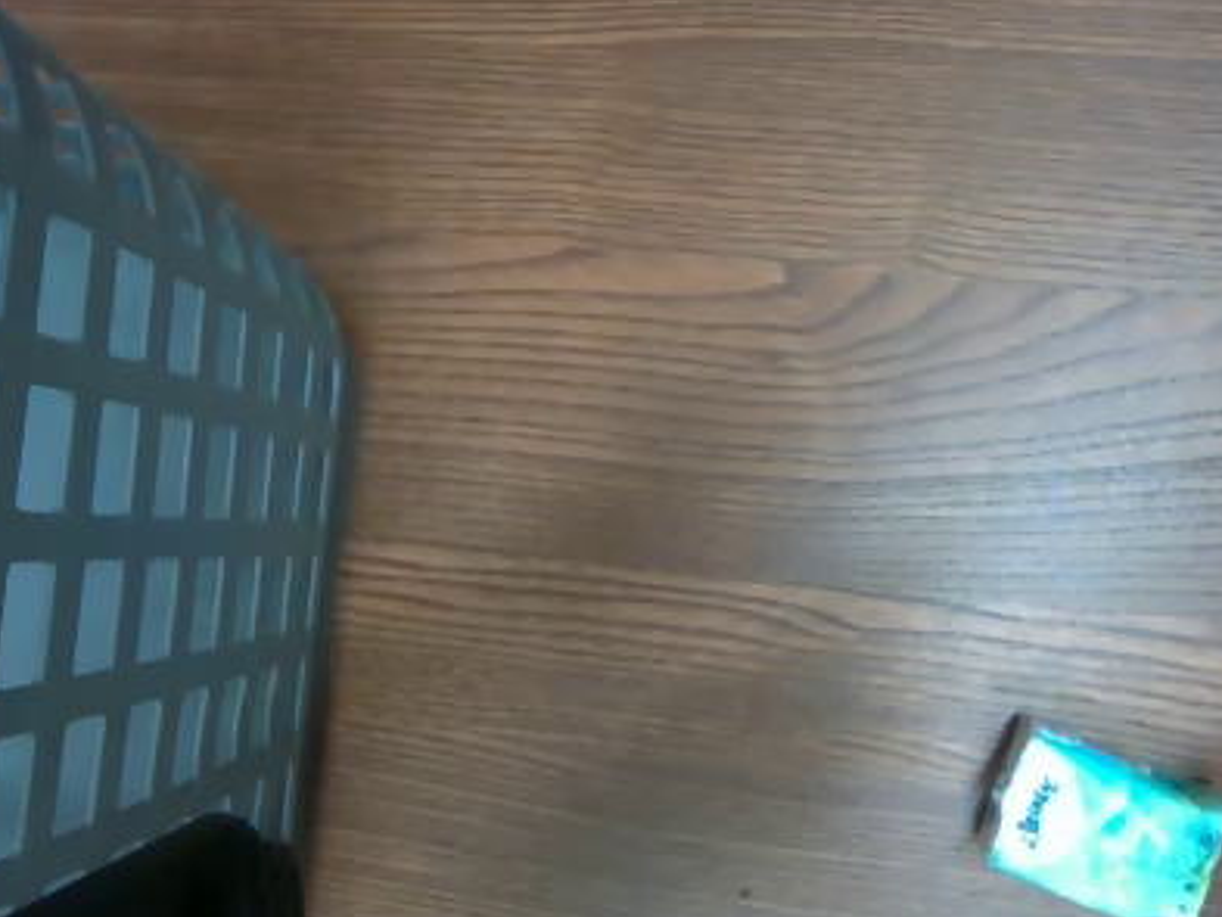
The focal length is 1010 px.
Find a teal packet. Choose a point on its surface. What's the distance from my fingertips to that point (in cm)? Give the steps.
Where the fingertips would meet: pixel (748, 879), depth: about 9.5 cm
Teal packet: pixel (1108, 831), depth: about 34.3 cm
Forward = object depth - fingertip depth = 34.3 - 9.5 = 24.8 cm
Right of the fingertips: about 12.0 cm
Down from the fingertips: about 7.1 cm
Straight-line distance = sqrt(forward^2 + right^2 + down^2) = sqrt(24.8^2 + 12.0^2 + 7.1^2) = 28.5 cm
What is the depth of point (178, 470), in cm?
25.9
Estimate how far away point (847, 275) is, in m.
0.385
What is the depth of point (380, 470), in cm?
39.6
